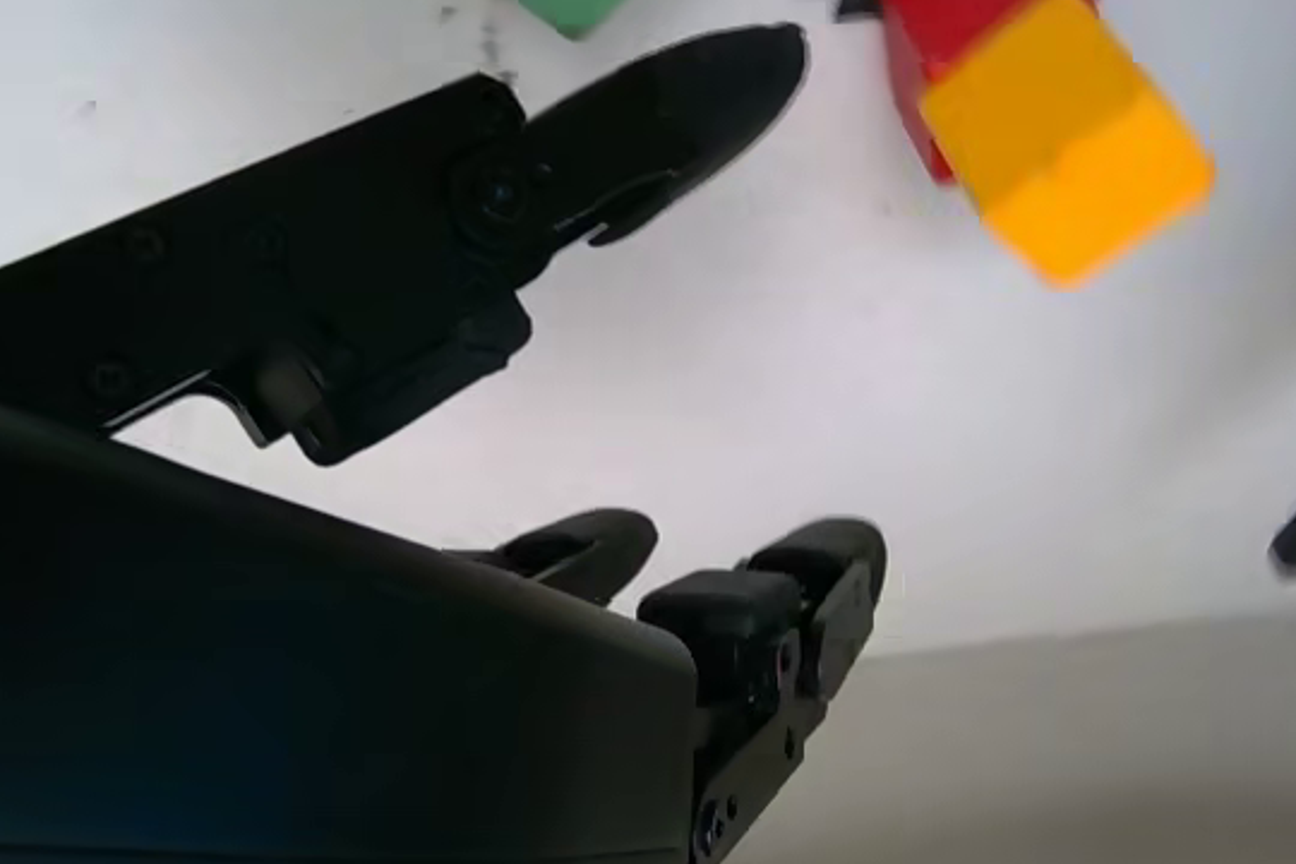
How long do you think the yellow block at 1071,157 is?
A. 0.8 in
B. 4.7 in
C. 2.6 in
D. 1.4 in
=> C
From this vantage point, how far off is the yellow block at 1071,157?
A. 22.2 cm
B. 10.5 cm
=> A
